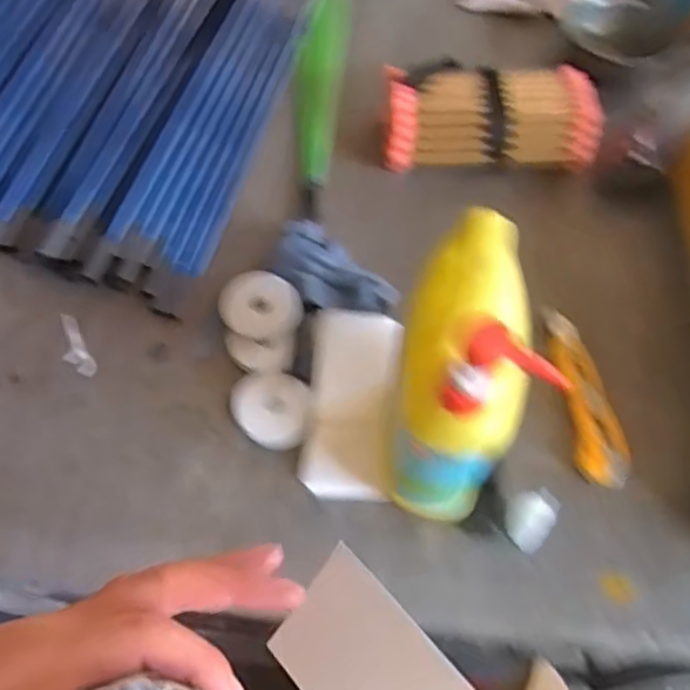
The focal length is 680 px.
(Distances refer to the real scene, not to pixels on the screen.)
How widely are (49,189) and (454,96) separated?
425 millimetres

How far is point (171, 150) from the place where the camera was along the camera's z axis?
726 mm

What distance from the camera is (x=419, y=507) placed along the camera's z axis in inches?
20.37

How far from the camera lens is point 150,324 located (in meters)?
0.632

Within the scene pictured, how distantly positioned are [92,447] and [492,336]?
36.9 cm

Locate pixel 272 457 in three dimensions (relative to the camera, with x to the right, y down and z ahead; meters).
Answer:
(-0.061, 0.094, 0.572)

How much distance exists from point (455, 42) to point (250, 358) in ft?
1.742

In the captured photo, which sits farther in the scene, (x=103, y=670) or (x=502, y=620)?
(x=502, y=620)

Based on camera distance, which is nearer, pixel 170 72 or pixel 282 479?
pixel 282 479

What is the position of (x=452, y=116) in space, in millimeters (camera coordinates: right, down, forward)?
(110, -234, 697)

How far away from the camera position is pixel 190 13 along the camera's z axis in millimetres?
838

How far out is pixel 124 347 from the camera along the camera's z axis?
619mm

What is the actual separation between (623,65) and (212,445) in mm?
637

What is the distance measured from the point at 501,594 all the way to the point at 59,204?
547mm

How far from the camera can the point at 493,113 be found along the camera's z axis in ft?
2.310

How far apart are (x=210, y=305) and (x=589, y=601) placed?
0.411 meters

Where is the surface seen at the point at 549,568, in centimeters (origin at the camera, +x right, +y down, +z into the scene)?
(15.9, 17.4, 52.8)

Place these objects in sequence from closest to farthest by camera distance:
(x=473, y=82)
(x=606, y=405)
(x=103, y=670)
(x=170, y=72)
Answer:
(x=103, y=670) < (x=606, y=405) < (x=473, y=82) < (x=170, y=72)

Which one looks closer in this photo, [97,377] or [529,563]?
[529,563]

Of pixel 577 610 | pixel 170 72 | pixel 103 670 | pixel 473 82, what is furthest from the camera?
pixel 170 72

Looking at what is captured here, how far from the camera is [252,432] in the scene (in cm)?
57.6

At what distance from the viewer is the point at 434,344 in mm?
416

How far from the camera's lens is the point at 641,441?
23.71 inches
